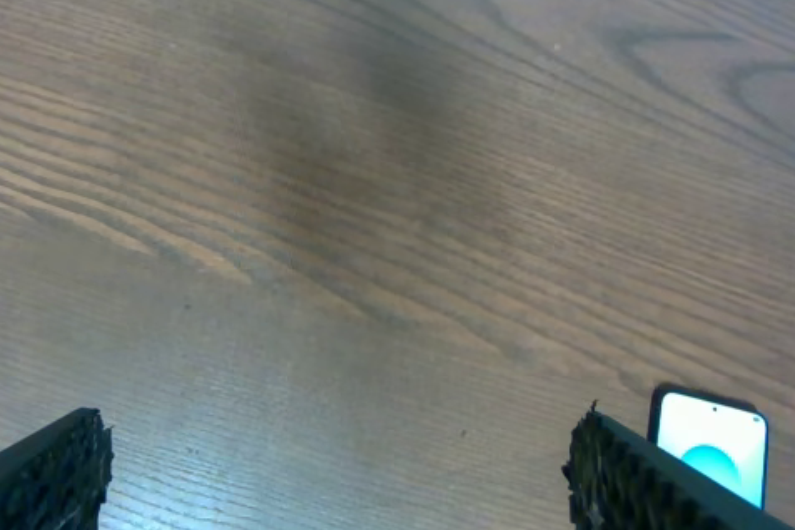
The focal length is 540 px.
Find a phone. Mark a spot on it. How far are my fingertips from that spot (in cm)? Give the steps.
Where the fingertips would meet: pixel (338, 441), depth ≈ 9.5 cm
Phone: pixel (705, 427), depth ≈ 34.0 cm
Forward = object depth - fingertip depth = 34.0 - 9.5 = 24.5 cm
Right of the fingertips ≈ 23.0 cm
Down from the fingertips ≈ 7.9 cm
Straight-line distance = sqrt(forward^2 + right^2 + down^2) = sqrt(24.5^2 + 23.0^2 + 7.9^2) = 34.5 cm
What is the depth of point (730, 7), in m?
0.425
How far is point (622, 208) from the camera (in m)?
0.375
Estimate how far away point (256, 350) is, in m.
0.324
